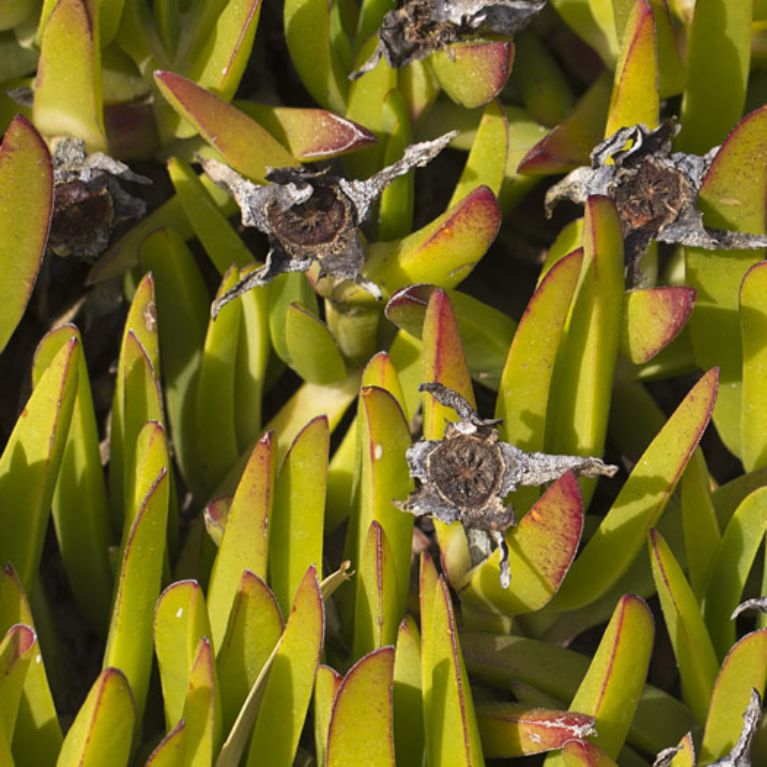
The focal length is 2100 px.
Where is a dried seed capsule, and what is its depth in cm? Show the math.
Position in the image: (313, 216)
Endpoints: (214, 304), (456, 135)
Size in pixels = sqrt((456 - 214)^2 + (304 - 135)^2) = 295 px
Physical size ≈ 6.4 cm
Depth = focal length * physical size / size in pixels = 2100 * 6.4 / 295 = 45.6 cm
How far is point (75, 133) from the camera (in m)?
0.475
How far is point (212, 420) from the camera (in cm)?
48.1
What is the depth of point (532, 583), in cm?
43.7
